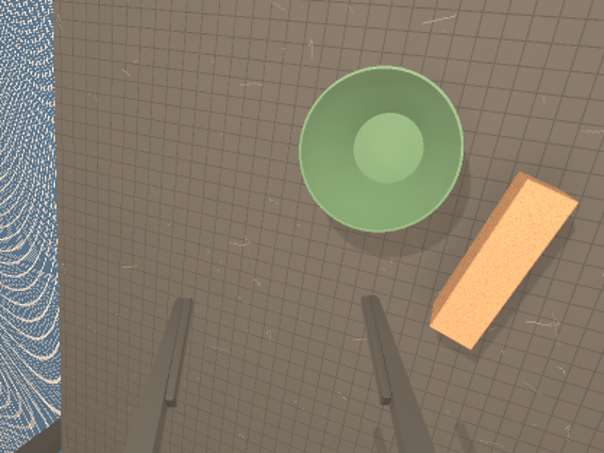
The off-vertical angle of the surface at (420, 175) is 32 degrees.
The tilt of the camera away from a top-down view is 22 degrees.
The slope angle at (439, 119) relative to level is 63 degrees.
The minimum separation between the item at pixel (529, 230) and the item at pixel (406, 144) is 42 mm.
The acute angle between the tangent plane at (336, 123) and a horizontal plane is 61 degrees.
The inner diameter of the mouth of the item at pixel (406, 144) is 120 mm.
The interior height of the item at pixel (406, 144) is 58 mm.
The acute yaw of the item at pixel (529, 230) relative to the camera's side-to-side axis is 65 degrees.
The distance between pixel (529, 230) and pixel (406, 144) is 122 mm.
